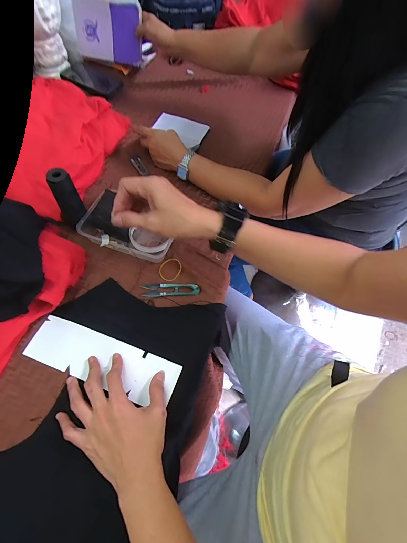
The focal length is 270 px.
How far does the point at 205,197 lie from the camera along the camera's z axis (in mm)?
595

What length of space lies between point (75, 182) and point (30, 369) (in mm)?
371

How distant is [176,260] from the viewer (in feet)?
1.61

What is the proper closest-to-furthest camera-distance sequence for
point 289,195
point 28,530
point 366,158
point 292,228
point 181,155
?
point 28,530 → point 366,158 → point 289,195 → point 181,155 → point 292,228

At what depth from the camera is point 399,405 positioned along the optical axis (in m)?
0.23

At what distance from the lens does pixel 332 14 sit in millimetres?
403

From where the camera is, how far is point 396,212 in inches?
21.93

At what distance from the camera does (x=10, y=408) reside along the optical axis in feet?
1.18

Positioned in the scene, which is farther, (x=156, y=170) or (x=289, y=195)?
(x=156, y=170)

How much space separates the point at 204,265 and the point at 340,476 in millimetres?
351

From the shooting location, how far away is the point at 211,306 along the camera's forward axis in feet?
1.51

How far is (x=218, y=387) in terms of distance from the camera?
0.76 meters

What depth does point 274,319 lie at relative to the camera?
58.2 centimetres

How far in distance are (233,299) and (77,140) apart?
482mm

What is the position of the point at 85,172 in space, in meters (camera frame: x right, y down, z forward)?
(-0.247, -0.205, 0.568)

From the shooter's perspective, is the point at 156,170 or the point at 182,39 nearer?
the point at 156,170

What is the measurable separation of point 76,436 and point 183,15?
3.676 feet

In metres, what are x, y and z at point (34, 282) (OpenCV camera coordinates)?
(-0.242, 0.017, 0.382)

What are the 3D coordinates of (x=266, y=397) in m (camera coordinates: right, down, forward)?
(0.116, 0.234, 0.481)

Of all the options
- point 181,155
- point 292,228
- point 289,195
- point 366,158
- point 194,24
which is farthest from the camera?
point 194,24

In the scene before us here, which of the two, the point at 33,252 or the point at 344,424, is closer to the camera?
the point at 344,424

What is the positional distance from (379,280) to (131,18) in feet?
2.81

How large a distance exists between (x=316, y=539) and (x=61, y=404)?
1.116 ft
